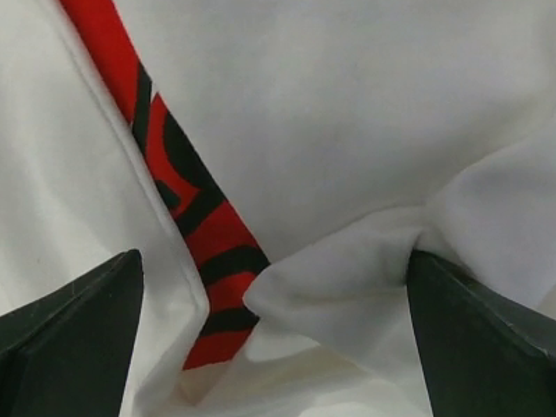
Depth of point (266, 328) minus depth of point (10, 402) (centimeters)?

8.1

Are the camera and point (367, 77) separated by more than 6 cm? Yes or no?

yes

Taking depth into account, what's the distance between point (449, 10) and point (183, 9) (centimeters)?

6.3

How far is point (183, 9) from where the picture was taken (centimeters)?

13.2

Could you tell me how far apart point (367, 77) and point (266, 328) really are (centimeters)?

7.5

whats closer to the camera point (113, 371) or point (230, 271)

point (113, 371)

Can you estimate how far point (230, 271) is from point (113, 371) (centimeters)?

5.1

